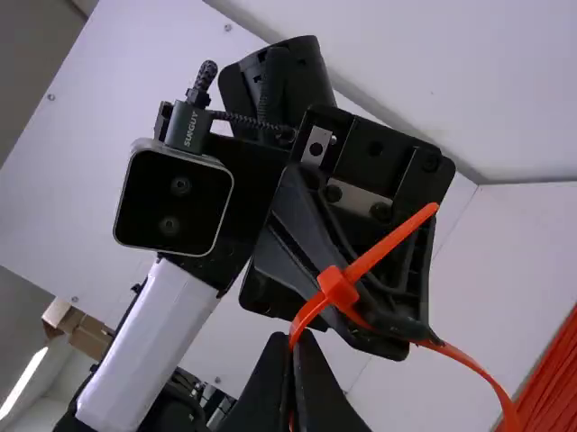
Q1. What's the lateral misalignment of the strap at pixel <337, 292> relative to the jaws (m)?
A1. right: 0.011

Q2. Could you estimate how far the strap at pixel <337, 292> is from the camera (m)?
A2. 0.085

